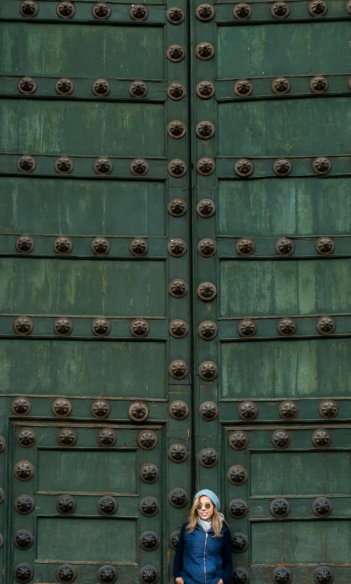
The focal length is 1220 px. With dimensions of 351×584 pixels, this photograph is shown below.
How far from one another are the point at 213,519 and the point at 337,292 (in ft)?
6.08

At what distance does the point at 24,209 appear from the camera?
884cm

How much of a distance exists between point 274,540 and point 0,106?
3.65 m

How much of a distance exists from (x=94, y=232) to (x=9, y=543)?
2237 mm

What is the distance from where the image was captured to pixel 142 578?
8.49 m

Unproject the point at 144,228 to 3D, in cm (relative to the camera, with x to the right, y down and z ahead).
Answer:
(-22, -46, 886)

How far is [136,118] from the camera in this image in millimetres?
8953

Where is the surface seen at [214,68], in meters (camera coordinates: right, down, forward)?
(0.29, -1.66, 9.00)

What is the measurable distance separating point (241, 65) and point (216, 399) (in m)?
2.47

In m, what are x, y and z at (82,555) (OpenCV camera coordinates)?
(-0.63, 1.79, 8.52)

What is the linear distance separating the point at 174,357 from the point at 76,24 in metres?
2.58

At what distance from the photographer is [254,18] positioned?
9018mm

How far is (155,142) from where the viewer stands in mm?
8940

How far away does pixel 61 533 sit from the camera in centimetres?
854

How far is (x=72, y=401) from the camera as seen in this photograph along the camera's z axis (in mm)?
8643

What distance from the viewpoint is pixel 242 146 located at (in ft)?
29.3

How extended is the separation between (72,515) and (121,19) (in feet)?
11.8

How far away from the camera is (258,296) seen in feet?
28.9
